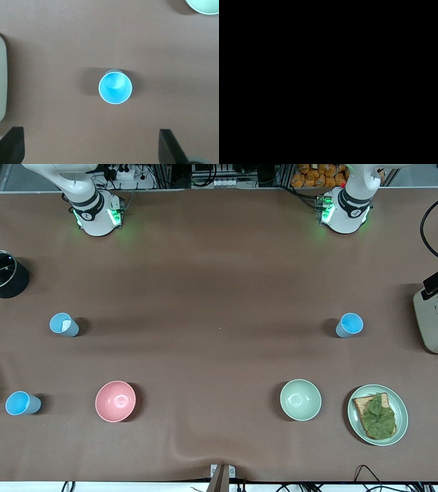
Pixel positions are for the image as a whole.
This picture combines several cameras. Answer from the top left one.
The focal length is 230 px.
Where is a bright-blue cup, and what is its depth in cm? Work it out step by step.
Location: (115, 86)
Opposite edges: (103, 99), (126, 76)
Span in pixels = √((126 - 103)² + (99 - 76)²) = 33 px
Actual span ≈ 8.2 cm
Depth = focal length × actual span / span in pixels = 230 × 8.2 / 33 = 57.2 cm
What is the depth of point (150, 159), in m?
0.65
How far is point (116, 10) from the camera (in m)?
0.58
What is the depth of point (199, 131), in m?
0.64
